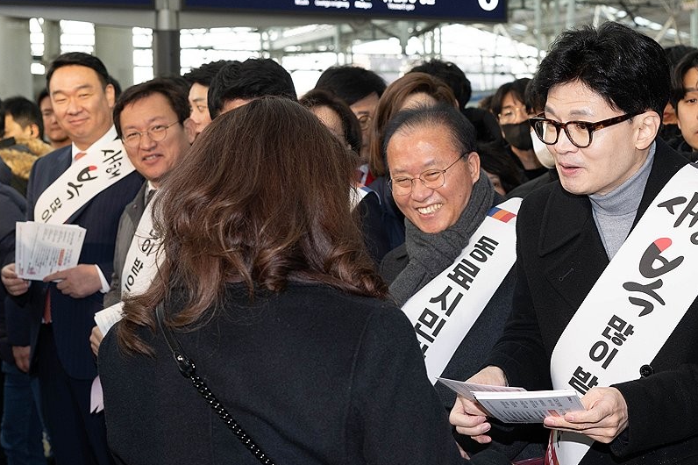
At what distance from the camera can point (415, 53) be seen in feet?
84.6

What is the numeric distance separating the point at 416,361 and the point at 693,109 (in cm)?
270

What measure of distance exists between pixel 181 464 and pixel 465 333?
1.11m

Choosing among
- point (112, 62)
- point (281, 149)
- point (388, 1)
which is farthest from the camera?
point (112, 62)

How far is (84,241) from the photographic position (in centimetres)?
390

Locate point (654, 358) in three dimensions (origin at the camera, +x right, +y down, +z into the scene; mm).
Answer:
(613, 252, 2138)

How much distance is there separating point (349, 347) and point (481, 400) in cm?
41

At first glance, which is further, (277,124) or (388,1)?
(388,1)

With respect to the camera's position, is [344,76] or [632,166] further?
[344,76]

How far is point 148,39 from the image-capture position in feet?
99.6

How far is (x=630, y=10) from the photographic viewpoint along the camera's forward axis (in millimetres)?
22857

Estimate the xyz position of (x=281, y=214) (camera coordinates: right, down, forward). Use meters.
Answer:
(-0.10, -0.03, 1.65)

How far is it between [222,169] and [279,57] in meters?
28.4

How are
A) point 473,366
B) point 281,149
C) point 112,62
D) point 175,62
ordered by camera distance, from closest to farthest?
point 281,149, point 473,366, point 175,62, point 112,62

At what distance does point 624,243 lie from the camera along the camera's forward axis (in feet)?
7.27

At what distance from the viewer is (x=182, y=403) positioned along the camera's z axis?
5.48 ft

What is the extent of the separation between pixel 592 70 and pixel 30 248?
2.24 meters

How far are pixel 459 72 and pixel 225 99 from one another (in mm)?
1454

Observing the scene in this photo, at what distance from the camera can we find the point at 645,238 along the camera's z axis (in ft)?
7.19

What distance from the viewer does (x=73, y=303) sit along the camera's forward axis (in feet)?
12.8

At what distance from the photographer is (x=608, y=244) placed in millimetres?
2293

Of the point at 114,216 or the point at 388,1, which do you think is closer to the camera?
the point at 114,216

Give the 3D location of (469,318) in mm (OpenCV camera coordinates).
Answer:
(296, 210, 2628)
